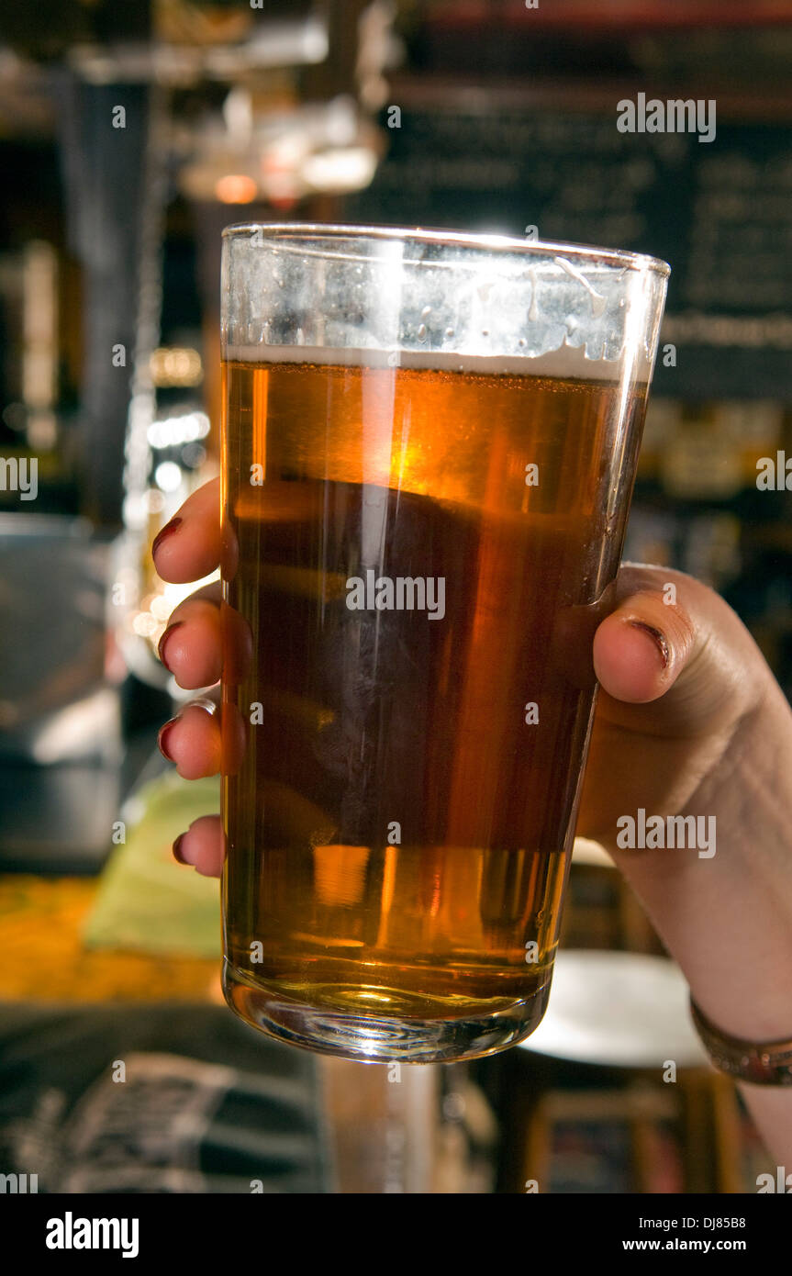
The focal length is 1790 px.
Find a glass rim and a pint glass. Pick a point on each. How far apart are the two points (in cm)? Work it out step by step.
Glass rim: pixel (448, 238), depth: about 32.8 cm
Pint glass: pixel (413, 614), depth: about 34.2 cm
Gap across the image: about 6.9 cm
Depth gap = 34.2 - 32.8 = 1.4 cm
Distance = sqrt(gap across the image^2 + depth gap^2) = sqrt(6.9^2 + 1.4^2) = 7.0 cm
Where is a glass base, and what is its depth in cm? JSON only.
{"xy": [382, 1027], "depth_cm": 34.6}
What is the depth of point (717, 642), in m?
0.438
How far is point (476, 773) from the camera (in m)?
0.351
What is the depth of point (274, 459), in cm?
35.3
